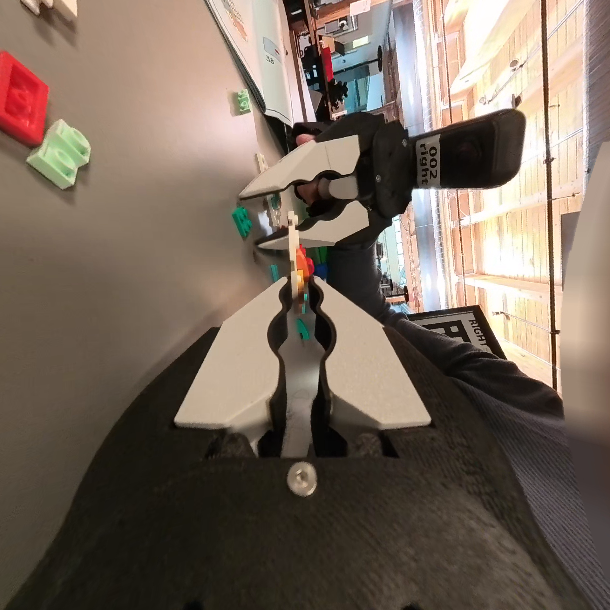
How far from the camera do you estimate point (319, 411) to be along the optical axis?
11.68 inches

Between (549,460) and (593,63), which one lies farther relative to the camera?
(593,63)

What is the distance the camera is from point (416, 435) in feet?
0.203

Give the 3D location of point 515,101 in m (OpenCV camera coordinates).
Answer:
(2.724, -2.641, 3.317)

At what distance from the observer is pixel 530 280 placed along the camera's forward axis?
13.524ft

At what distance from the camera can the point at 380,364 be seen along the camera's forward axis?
81 mm

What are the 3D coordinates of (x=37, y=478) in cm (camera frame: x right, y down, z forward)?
(-5.6, 3.6, 5.3)

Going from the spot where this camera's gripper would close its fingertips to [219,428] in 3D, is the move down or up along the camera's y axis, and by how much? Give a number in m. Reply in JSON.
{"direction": "down", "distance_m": 0.045}

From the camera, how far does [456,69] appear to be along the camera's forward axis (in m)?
4.899

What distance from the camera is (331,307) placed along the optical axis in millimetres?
107

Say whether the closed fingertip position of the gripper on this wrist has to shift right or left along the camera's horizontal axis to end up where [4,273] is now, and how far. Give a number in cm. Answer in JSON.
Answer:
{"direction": "left", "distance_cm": 6.2}

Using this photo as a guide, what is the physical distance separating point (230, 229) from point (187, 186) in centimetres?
3.9

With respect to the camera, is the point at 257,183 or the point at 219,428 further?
the point at 257,183

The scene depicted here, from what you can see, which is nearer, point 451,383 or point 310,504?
point 310,504

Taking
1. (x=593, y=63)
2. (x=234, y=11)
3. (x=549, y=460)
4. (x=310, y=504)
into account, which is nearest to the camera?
(x=310, y=504)

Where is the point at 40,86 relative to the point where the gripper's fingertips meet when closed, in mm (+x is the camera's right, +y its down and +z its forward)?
(-62, -36, -93)

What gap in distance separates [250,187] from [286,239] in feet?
0.133

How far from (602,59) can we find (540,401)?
2865 millimetres

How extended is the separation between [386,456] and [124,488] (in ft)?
0.187

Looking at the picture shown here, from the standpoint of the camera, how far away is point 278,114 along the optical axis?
28.0cm

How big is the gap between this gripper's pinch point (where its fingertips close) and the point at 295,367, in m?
0.129

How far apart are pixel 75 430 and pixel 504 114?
242 mm

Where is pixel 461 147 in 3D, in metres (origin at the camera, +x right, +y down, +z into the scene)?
(0.111, -0.112, 0.181)

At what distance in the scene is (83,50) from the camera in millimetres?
78

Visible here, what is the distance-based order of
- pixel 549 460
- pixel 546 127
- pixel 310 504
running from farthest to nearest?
pixel 546 127
pixel 549 460
pixel 310 504

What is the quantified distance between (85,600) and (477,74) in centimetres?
675.5

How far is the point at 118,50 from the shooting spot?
0.299 feet
